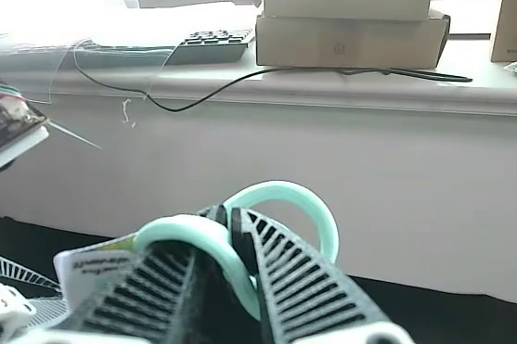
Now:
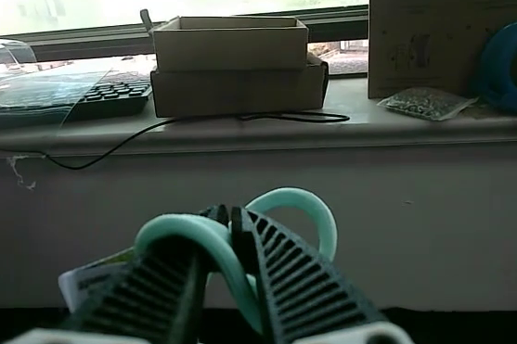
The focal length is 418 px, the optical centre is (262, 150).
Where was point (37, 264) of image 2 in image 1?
[130, 200]
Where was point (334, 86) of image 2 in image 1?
[452, 46]
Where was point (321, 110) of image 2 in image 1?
[436, 71]
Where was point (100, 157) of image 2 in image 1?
[198, 101]
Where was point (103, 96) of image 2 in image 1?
[203, 41]
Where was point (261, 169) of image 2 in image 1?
[359, 129]
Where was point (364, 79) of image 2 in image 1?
[487, 40]
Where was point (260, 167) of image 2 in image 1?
[359, 127]
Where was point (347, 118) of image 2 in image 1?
[469, 79]
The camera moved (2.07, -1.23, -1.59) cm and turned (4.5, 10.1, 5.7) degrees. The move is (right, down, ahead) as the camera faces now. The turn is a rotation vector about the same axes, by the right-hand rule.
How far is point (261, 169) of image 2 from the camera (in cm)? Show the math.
Match in image 1: (359, 129)
Lens distortion: small
Corrected for the turn = (359, 129) rotated by (-4.5, -10.1, -5.7) degrees = (283, 156)
Parallax in x = 283 - 261 = 22 px
Pixels from centre = 283 - 262 = 21 px
Depth = (focal length * move right - pixels from centre * move ahead) / parallax = (418 * 2.07 - 21 * (-1.59)) / 22 = (865.26 - (-33.39)) / 22 = 898.65 / 22 = 40.8 cm
